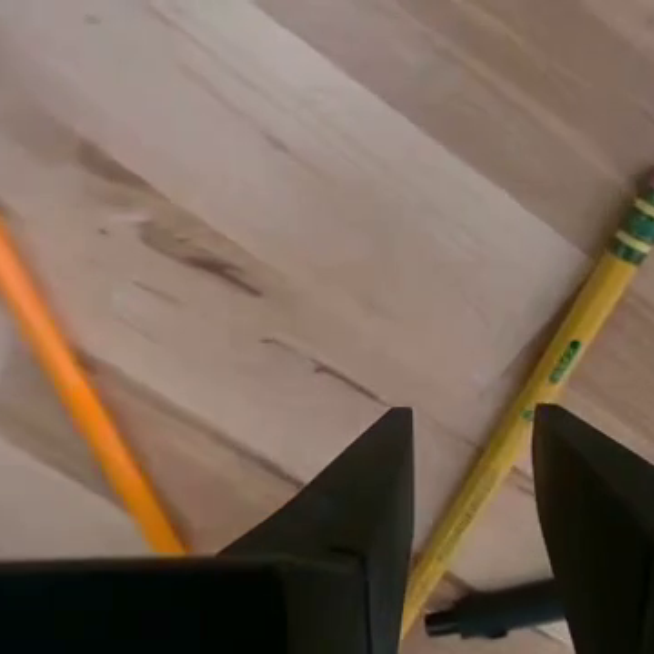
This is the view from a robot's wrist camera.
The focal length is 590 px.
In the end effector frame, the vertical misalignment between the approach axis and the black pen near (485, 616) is seven centimetres down.
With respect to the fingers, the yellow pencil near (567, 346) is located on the right.
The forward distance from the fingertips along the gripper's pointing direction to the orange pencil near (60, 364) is four centimetres.
